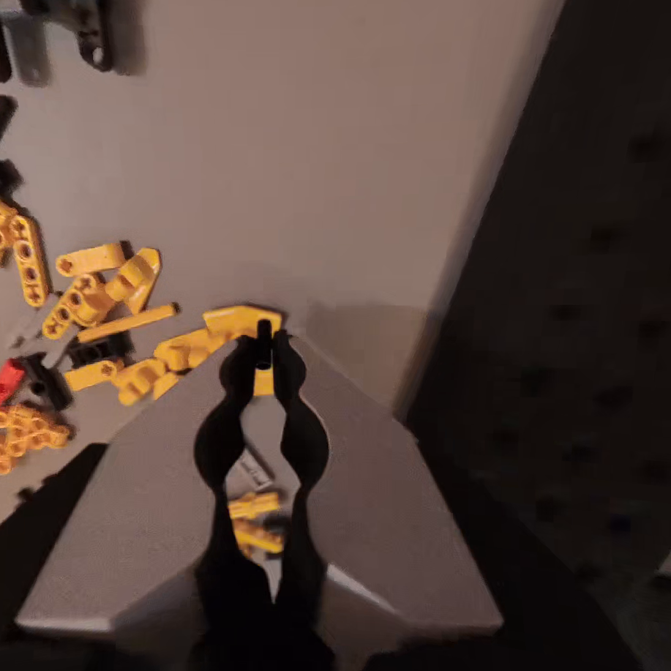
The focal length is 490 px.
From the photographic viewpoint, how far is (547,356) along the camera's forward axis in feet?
0.515

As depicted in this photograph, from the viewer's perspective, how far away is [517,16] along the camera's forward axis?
0.503 feet

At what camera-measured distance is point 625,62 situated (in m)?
0.139

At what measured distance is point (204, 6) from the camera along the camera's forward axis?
0.151m

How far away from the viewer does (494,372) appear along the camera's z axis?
15.9 cm

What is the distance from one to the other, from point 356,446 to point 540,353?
0.084 m

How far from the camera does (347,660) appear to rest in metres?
0.068

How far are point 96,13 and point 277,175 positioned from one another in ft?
0.211

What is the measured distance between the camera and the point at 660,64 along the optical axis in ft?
0.454

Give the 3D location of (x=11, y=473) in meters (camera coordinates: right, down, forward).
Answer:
(-0.145, 0.062, 0.196)

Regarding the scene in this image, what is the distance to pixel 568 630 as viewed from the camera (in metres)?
0.065

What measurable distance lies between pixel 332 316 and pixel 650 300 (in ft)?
0.296

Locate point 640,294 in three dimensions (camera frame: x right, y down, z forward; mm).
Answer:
(82, -9, 152)

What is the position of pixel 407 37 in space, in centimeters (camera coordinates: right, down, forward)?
(1.8, -8.1, 15.4)

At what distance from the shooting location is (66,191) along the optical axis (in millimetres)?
164
